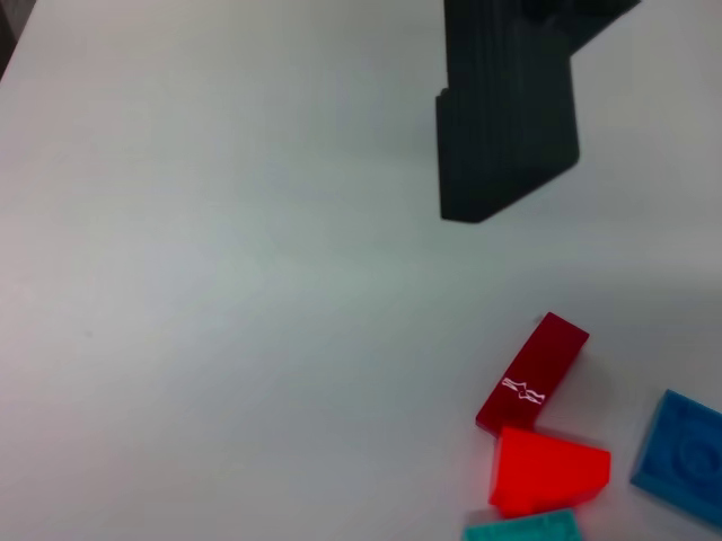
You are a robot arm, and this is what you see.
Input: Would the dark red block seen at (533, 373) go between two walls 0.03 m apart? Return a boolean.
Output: True
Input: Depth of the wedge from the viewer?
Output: 0.197 m
